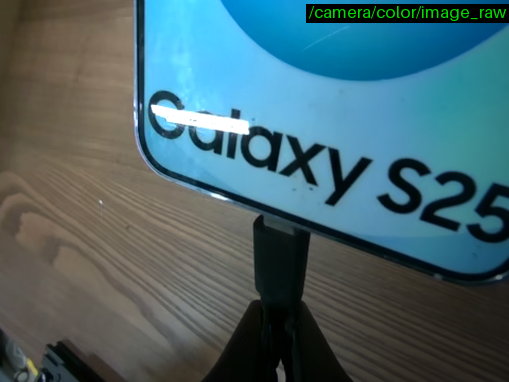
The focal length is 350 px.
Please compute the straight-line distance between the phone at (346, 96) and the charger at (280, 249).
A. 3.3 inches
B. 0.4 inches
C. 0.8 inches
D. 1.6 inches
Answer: D
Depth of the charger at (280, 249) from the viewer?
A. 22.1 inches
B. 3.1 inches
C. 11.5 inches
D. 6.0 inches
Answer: B
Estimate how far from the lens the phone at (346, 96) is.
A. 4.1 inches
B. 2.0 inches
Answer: B
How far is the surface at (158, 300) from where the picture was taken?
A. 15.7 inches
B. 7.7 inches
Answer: A
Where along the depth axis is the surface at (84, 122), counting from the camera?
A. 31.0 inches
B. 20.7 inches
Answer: B
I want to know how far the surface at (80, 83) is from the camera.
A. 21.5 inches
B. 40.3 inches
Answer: A
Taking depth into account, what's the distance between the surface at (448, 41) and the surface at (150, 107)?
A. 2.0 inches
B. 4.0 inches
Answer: A
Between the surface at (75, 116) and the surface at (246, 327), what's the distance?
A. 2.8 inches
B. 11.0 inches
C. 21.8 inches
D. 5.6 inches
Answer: C
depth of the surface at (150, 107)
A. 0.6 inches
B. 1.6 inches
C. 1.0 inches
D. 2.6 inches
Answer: D
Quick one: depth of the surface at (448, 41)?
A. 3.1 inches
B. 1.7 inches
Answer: B
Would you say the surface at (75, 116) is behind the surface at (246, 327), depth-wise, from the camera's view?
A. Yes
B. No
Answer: A
